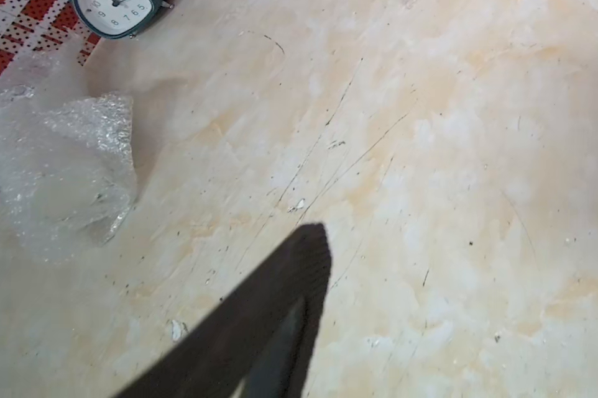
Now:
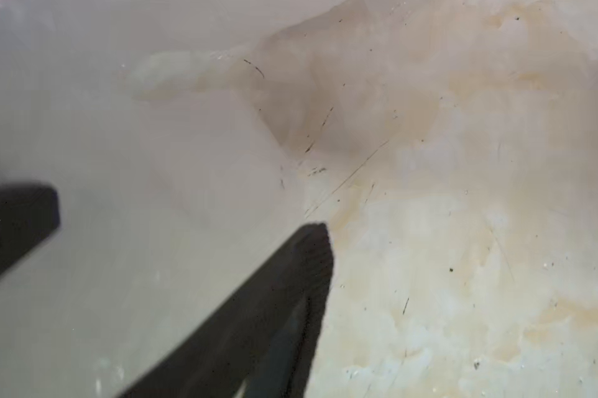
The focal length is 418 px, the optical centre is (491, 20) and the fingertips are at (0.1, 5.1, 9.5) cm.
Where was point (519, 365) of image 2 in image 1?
[541, 339]
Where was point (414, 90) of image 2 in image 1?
[432, 64]
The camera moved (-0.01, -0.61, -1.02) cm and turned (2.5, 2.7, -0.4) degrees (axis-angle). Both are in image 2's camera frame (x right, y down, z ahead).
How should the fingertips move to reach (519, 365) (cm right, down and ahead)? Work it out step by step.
In image 1: (541, 339)
Lens distortion: small
Corrected for the turn = (541, 339) rotated by (-2.5, -2.7, 0.4) degrees = (520, 368)
Disparity in y = 368 - 365 = 3 px, too small to triangulate
Depth by eye ≈ 21.1 cm
Right of the camera ≈ 1.4 cm
Down from the camera ≈ 16.3 cm
From the fingertips = (right, down, depth) - fingertips = (1.4, 16.3, 21.1) - (0.1, 5.1, 9.5) = (1.3, 11.2, 11.6) cm
Between the fingers? no
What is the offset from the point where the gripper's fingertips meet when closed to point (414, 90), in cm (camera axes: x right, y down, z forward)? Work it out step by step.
In image 1: (432, 64)
Lens distortion: small
Corrected for the turn = (432, 64) rotated by (-2.5, -2.7, 0.4) degrees = (411, 82)
Disparity in y = 82 - 90 = -8 px, too small to triangulate
Depth by eye ≈ 32.7 cm
Right of the camera ≈ -6.0 cm
Down from the camera ≈ 5.2 cm
From the fingertips = (right, down, depth) - fingertips = (-6.0, 5.2, 32.7) - (0.1, 5.1, 9.5) = (-6.1, 0.1, 23.2) cm
Between the fingers? no
